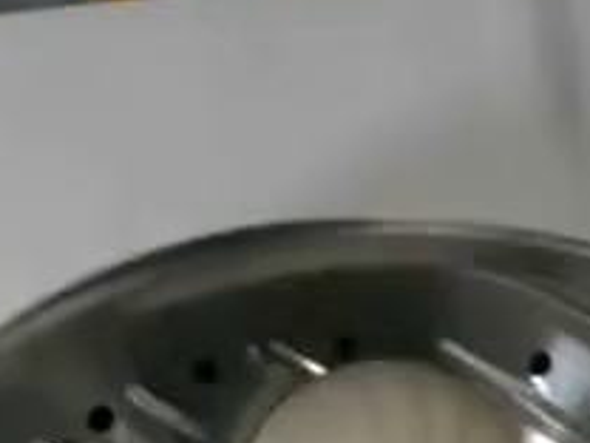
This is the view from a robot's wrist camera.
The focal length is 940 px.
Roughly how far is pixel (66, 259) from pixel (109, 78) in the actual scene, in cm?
7.3 centimetres
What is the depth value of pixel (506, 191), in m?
0.404 metres
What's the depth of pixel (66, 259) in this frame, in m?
0.374 metres
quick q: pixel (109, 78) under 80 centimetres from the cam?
yes
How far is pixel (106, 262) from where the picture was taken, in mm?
377 millimetres
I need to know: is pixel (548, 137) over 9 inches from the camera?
yes
